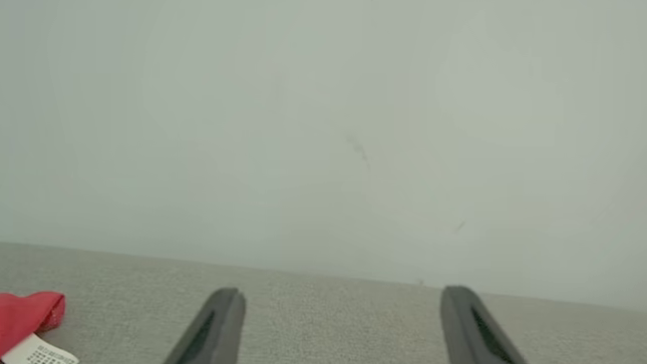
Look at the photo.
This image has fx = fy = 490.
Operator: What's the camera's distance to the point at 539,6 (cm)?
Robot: Approx. 59.8cm.
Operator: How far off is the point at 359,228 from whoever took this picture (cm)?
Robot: Approx. 63.5cm.
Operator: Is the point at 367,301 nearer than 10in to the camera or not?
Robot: Nope.
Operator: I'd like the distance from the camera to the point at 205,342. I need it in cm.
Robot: Approx. 8.7cm.
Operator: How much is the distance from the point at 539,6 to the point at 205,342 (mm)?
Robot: Approx. 622mm.
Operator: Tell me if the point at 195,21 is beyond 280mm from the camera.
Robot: Yep.
